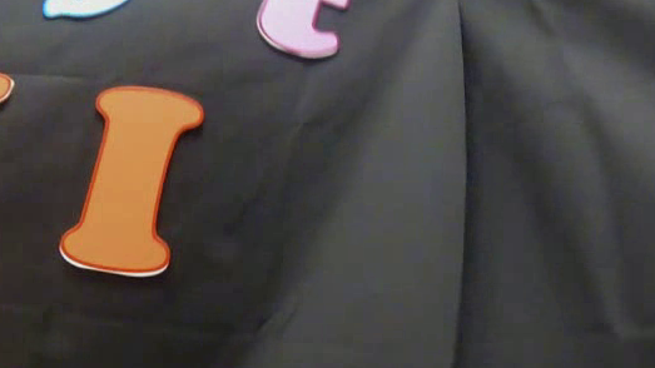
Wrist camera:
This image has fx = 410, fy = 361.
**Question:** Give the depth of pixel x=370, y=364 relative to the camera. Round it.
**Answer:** 0.46 m

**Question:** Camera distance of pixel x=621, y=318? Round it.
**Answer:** 0.35 m

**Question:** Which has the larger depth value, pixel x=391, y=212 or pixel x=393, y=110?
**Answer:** pixel x=393, y=110

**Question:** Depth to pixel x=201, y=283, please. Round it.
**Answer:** 0.54 m

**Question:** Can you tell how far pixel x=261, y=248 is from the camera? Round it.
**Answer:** 0.58 m

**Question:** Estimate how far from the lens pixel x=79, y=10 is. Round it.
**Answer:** 0.57 m

